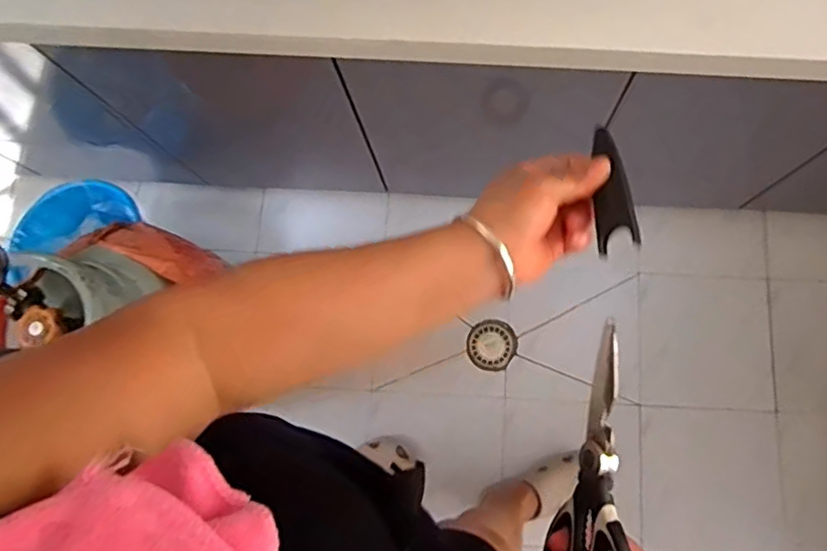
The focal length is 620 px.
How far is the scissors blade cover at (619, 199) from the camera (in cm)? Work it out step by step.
Endpoints: (594, 131), (607, 254)
Real span ≈ 8.9 cm
Span in pixels = sqrt((607 - 594)^2 + (254 - 131)^2) = 124 px
Distance from the camera = focal length * real span / span in pixels = 620 * 8.9 / 124 = 44.5 cm
